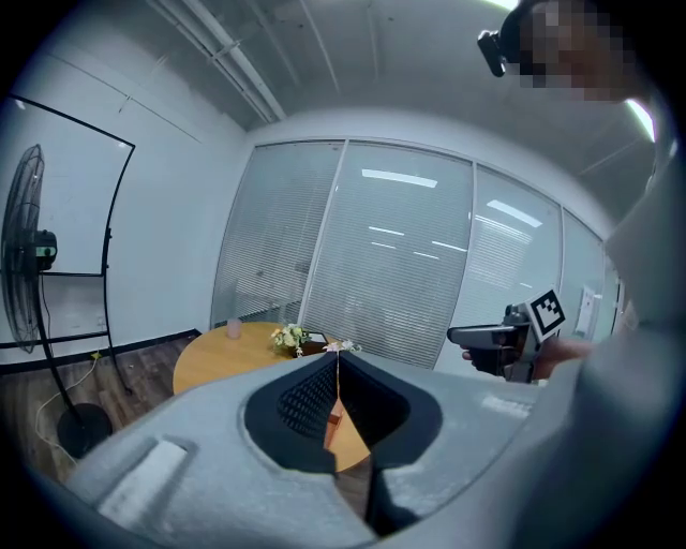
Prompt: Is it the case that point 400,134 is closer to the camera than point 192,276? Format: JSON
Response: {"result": true}

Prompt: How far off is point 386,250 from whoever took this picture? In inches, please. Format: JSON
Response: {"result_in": 46.4}

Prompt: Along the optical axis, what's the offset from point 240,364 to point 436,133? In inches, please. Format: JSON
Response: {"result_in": 19.8}

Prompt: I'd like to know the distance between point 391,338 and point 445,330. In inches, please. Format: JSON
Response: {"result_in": 16.3}

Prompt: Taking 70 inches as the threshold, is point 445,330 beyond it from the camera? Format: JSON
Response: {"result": false}

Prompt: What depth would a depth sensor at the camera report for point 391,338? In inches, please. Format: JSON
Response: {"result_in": 44.9}

